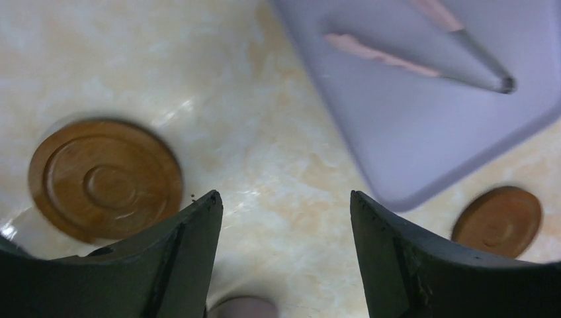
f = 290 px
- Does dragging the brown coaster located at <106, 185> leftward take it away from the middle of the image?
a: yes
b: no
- a
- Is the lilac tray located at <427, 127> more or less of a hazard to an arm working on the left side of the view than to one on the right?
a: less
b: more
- a
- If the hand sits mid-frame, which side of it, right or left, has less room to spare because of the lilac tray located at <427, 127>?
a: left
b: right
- b
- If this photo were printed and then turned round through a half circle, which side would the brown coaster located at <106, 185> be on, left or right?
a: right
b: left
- a
